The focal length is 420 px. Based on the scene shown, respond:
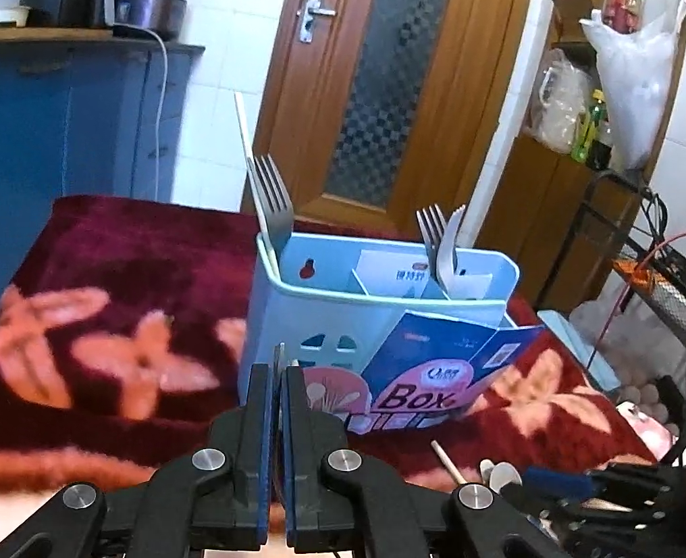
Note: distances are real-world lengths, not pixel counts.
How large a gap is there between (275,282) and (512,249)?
46.67 inches

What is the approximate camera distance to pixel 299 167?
4.948 ft

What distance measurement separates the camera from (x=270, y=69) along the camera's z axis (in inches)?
52.47

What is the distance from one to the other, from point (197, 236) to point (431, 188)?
1.277m

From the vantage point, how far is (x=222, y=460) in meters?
0.077

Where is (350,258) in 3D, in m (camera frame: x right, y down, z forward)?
(0.005, -0.013, 0.266)

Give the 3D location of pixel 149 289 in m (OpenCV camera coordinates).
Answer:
(-0.162, 0.010, 0.325)

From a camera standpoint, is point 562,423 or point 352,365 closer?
point 352,365

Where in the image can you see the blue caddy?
(378, 292)

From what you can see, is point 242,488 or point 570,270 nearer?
point 242,488

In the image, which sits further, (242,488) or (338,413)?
(338,413)

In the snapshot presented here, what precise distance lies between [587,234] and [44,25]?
1286 millimetres

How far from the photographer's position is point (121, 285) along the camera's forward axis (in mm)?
316

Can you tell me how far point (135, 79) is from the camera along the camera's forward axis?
929 mm

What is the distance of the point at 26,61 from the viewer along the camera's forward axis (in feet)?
1.586

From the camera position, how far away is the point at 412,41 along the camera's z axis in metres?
1.301

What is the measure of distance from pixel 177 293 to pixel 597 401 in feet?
1.431

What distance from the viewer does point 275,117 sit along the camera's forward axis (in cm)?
141.1
